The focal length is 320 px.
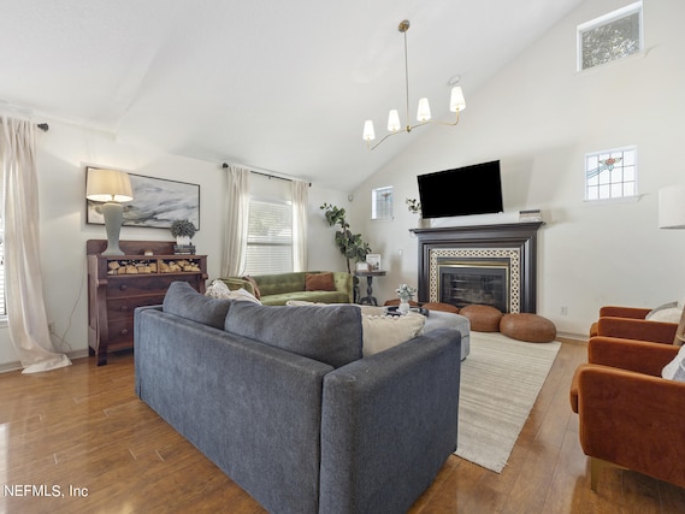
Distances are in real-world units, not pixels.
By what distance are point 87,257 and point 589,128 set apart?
6.18 meters

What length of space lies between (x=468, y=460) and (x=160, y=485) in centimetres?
155

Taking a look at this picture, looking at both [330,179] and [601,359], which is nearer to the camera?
[601,359]

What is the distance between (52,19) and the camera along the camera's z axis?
2.29m

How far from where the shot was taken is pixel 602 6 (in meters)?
3.96

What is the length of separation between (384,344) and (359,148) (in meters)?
4.54

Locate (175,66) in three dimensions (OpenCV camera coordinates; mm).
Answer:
(-1626, -1846, 3046)

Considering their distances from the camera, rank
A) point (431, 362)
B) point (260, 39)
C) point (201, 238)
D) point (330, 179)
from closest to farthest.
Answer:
point (431, 362)
point (260, 39)
point (201, 238)
point (330, 179)

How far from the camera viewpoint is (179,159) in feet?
13.9

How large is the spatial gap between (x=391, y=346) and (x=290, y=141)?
400cm

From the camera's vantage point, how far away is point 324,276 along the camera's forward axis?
5400mm

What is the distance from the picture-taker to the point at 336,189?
21.1ft

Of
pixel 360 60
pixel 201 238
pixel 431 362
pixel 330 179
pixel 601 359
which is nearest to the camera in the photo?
pixel 431 362

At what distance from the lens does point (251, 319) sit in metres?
1.53

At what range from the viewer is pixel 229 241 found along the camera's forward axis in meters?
4.66

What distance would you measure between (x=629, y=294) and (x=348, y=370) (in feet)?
14.1

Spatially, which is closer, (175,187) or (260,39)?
(260,39)

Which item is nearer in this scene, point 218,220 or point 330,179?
point 218,220

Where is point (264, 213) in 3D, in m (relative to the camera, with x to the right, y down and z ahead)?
(-1.31, -0.72, 5.26)

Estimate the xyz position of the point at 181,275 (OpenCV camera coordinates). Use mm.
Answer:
(-1900, 212, 3691)

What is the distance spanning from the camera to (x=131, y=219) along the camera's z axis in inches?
148

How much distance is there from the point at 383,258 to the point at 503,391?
381 centimetres

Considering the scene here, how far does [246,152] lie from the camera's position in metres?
4.59
